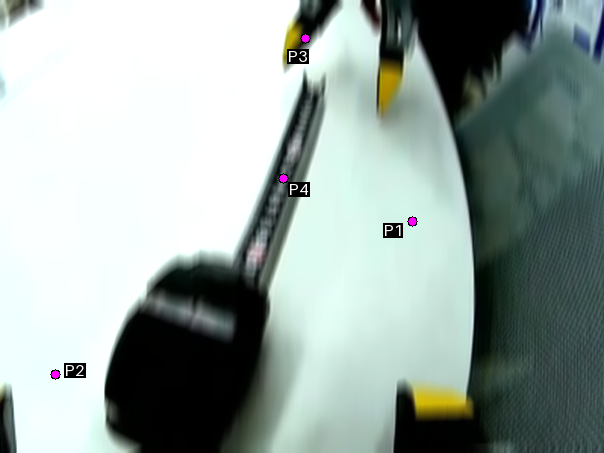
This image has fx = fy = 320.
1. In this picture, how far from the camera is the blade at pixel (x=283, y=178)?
23.4 centimetres.
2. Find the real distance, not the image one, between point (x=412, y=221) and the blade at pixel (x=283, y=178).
10.5 centimetres.
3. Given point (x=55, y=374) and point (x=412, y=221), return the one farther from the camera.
Point (x=412, y=221).
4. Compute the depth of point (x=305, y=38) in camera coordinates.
30.2 centimetres.
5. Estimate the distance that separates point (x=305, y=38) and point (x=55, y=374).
36.5 centimetres.
